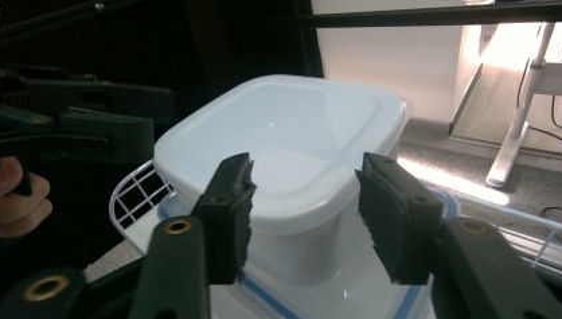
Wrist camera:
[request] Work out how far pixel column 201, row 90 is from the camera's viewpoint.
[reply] 1379 millimetres
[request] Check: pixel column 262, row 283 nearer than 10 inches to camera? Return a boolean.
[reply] True
